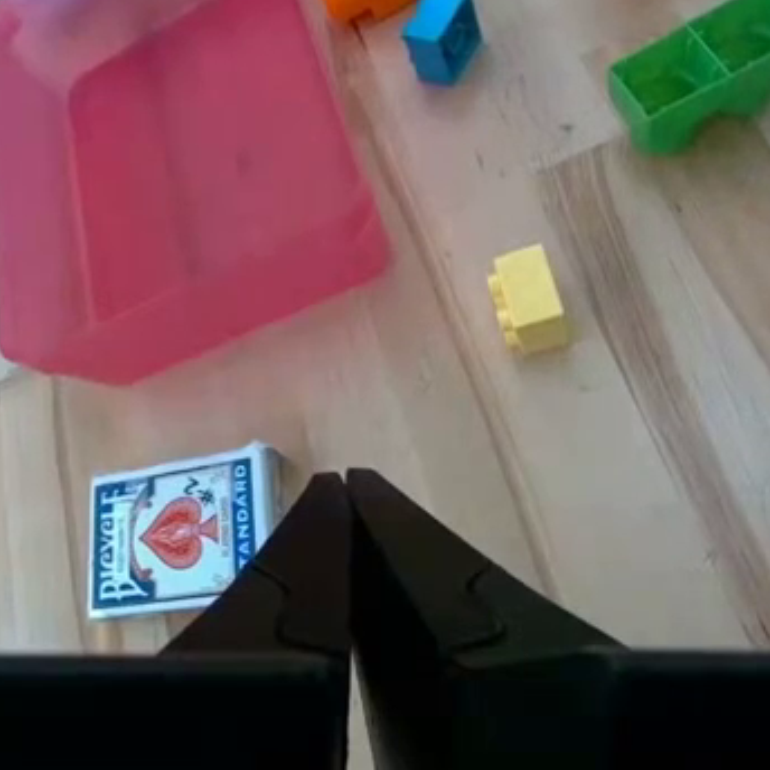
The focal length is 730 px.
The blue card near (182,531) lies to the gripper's left.
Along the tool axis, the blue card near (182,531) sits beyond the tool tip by 7.1 in.
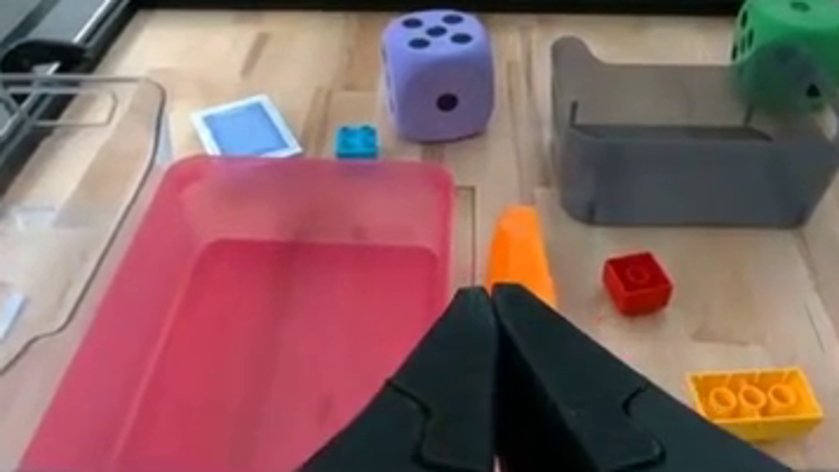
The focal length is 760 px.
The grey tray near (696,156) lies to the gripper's right.
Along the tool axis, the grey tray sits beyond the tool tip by 14.8 in.
